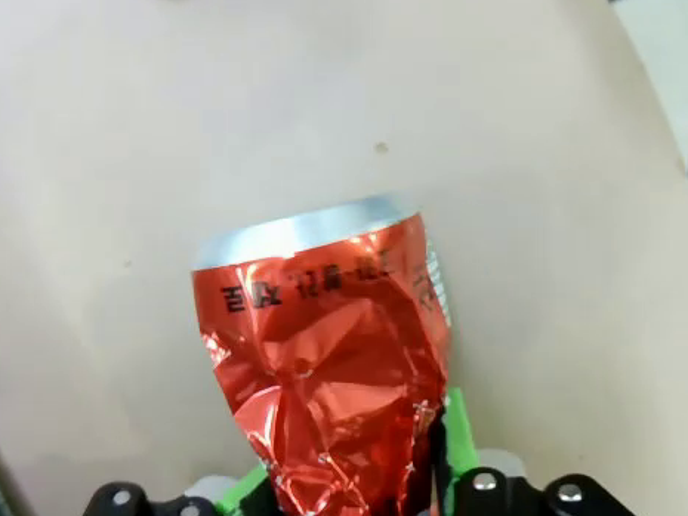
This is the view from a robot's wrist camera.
distant one of the point at [419, 153], the point at [281, 345]: The point at [419, 153]
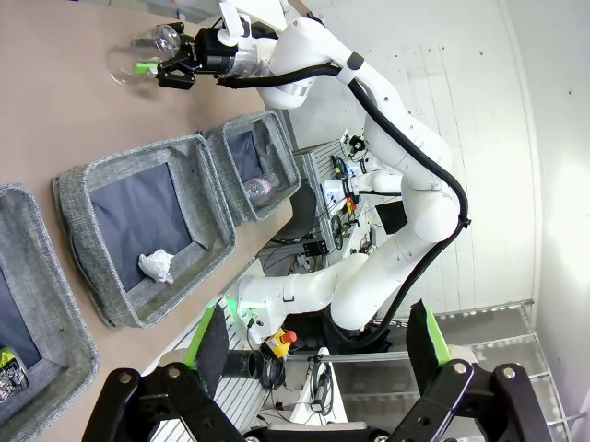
distant one of the point at [571, 236], the bench at pixel [64, 102]: The point at [571, 236]
